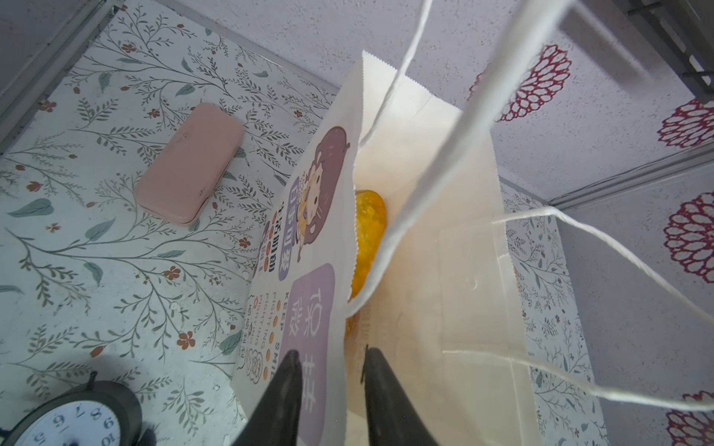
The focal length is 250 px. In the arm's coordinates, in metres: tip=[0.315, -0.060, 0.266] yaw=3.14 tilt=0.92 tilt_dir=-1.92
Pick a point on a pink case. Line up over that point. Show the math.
Pink case: at (189, 162)
Spot straight below the gripper: (334, 365)
Error right in the picture ≈ -0.099 m
Error up in the picture ≈ 0.200 m
Picture right, in the arm's axes = (cos(yaw), sin(yaw)) = (cos(3.14), sin(3.14)) = (-1.000, 0.002)
Picture up, in the arm's axes = (-sin(yaw), cos(yaw)) = (-0.002, -1.000)
Move = error right * picture right + error up * picture up = -0.099 * (-1.000, 0.002) + 0.200 * (-0.002, -1.000) = (0.099, -0.200) m
Target = tip + move = (0.315, -0.060) + (0.099, -0.200) = (0.414, -0.260) m
Length of the move = sqrt(0.099^2 + (-0.200)^2) = 0.223 m
Lined up before moving (within 0.02 m)? 0.223 >= 0.02, so no
